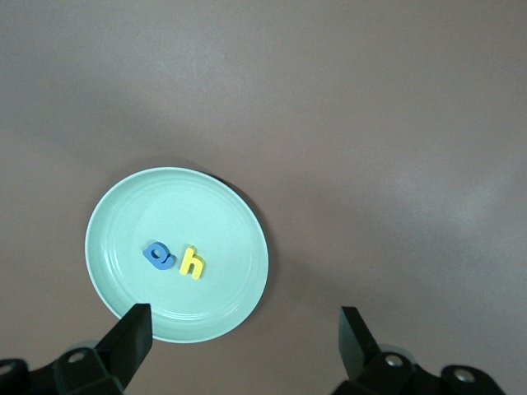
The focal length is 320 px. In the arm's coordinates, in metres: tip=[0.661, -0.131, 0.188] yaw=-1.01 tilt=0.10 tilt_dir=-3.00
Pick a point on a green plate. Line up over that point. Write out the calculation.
Green plate: at (240, 223)
Going straight down, the gripper lands at: (262, 232)
Gap right in the image ≈ -0.025 m
Gap up in the image ≈ 0.005 m
Image right, in the arm's axes = (cos(yaw), sin(yaw)) = (cos(-1.01), sin(-1.01)) = (0.532, -0.847)
Image up, in the arm's axes = (-sin(yaw), cos(yaw)) = (0.847, 0.532)
Move = gap right × image right + gap up × image up = -0.025 × (0.532, -0.847) + 0.005 × (0.847, 0.532) = (-0.009, 0.024) m
Target = tip + move = (0.661, -0.131) + (-0.009, 0.024) = (0.652, -0.107) m
Distance to move = √((-0.009)² + 0.024²) = 0.026 m
Lined up already (within 0.02 m)? 0.026 ≥ 0.02, so no
